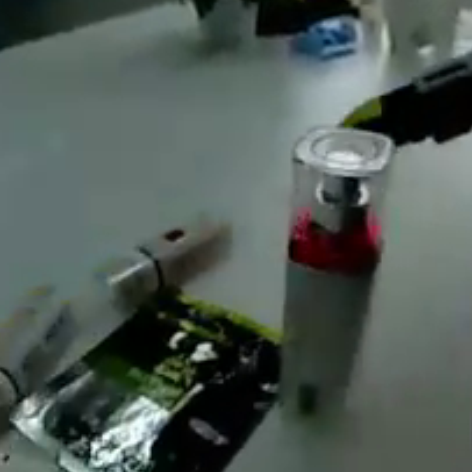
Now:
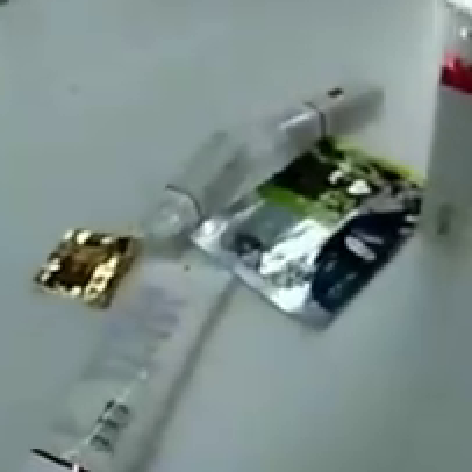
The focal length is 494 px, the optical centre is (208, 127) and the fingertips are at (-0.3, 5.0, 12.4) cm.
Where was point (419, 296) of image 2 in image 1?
out of view
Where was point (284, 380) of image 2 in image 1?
out of view
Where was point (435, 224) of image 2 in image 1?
[297, 400]
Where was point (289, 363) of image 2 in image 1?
out of view
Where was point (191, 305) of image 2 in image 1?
out of view
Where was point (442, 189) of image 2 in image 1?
[303, 362]
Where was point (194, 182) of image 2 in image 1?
[9, 355]
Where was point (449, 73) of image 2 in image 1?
[301, 245]
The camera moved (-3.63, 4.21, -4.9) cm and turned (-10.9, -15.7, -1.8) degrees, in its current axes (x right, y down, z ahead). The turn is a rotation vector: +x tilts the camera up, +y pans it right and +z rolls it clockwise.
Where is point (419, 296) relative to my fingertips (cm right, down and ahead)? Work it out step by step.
Same point in image 1: out of view, so can't triangulate
Depth by eye: about 26.5 cm
Right of the camera: about 12.7 cm
Down from the camera: about 10.1 cm
Offset = (right, down, depth) - fingertips = (12.7, 10.1, 26.5) - (-0.3, 5.0, 12.4) = (13.0, 5.1, 14.1) cm
Between the fingers? no
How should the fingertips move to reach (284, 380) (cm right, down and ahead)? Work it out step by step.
Same point in image 1: out of view, so can't triangulate
Depth by eye: about 23.5 cm
Right of the camera: about 4.1 cm
Down from the camera: about 13.3 cm
Offset = (right, down, depth) - fingertips = (4.1, 13.3, 23.5) - (-0.3, 5.0, 12.4) = (4.4, 8.3, 11.1) cm
Between the fingers? no
